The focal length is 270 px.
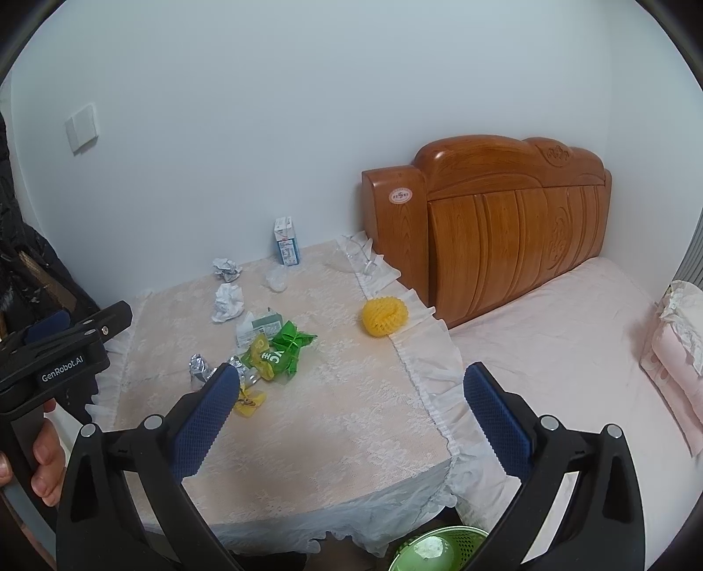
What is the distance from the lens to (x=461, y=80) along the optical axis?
1.681ft

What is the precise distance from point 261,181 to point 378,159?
28.5 cm

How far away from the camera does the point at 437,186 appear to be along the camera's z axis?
60.2 cm

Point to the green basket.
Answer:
(433,549)

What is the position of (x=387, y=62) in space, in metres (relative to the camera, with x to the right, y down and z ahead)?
(0.084, -0.515, 0.449)

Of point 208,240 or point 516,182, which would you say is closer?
point 208,240

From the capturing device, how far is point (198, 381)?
0.412m

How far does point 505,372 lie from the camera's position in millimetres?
691

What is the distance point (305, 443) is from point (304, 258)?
0.444m

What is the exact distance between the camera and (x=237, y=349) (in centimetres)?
46.1

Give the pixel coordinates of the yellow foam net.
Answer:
(385,314)

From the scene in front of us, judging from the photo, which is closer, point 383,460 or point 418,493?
point 383,460

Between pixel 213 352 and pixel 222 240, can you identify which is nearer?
pixel 213 352

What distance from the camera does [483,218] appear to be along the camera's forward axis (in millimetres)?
662

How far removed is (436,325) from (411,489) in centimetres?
27.3

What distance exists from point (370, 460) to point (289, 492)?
0.116 meters

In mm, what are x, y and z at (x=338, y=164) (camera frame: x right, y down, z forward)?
(-26, -292, 590)

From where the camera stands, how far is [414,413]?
0.349 meters

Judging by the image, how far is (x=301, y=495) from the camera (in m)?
0.270

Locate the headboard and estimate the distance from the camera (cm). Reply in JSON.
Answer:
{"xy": [505, 220], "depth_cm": 68.6}
